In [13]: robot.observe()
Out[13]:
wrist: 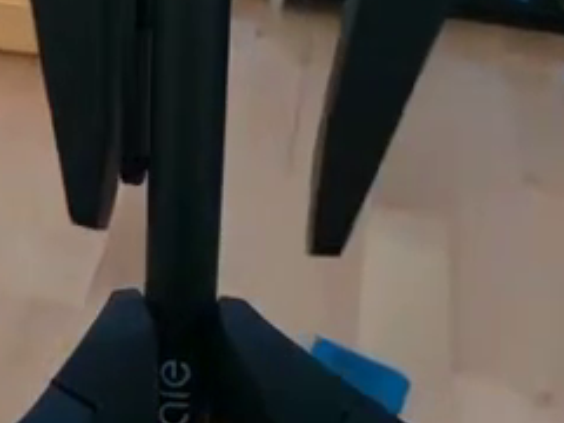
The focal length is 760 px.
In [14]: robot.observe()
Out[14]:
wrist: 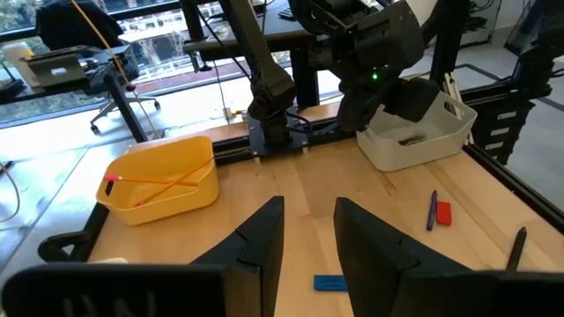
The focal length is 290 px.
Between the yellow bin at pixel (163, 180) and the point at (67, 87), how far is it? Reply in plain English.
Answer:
About 1418 mm.
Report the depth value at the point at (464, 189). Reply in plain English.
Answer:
Somewhere near 483 mm.
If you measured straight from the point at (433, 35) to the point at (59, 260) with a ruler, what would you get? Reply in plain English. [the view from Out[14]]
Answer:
roughly 786 mm
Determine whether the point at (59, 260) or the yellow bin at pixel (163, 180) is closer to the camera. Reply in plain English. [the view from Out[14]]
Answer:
The point at (59, 260), I think.
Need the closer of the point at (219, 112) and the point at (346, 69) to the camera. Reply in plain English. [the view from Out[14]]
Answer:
The nearer one is the point at (346, 69).
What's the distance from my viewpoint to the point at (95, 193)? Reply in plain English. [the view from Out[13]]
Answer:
I'd say 103 mm.
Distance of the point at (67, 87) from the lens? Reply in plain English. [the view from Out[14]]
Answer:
It's 1565 mm away.
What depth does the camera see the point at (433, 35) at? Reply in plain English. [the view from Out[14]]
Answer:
The depth is 543 mm.
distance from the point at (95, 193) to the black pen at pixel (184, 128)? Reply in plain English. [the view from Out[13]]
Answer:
Roughly 16 mm in a straight line.
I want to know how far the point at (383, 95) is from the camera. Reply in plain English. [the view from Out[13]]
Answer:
Depth: 101 mm.
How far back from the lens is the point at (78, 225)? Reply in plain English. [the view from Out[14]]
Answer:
That's 1756 mm.
